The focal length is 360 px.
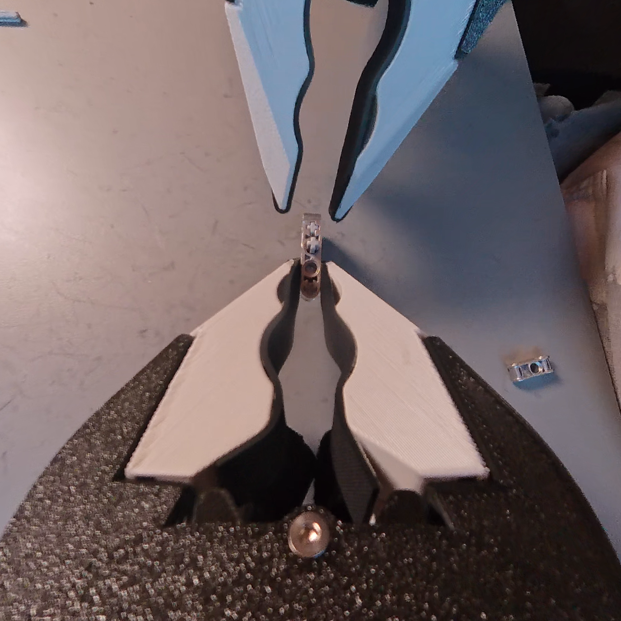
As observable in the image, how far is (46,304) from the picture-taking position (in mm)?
157

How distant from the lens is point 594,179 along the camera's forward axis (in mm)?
215

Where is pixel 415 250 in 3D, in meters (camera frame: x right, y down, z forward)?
(0.056, -0.031, 0.190)

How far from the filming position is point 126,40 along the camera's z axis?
0.192 m

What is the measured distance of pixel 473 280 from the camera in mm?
191

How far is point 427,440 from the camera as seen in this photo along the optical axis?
0.230 ft

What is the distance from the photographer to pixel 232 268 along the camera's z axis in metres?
0.173

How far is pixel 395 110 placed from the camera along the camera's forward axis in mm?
114

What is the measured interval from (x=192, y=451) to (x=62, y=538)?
2.1cm

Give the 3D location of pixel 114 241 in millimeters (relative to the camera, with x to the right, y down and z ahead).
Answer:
(-89, -32, 168)

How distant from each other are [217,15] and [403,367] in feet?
0.752

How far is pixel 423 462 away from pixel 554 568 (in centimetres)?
2.2

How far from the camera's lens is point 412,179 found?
0.655 feet

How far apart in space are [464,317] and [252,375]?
0.452 feet

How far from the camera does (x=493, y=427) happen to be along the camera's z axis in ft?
0.237

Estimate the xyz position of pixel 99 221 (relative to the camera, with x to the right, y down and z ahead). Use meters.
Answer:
(-0.097, -0.041, 0.169)
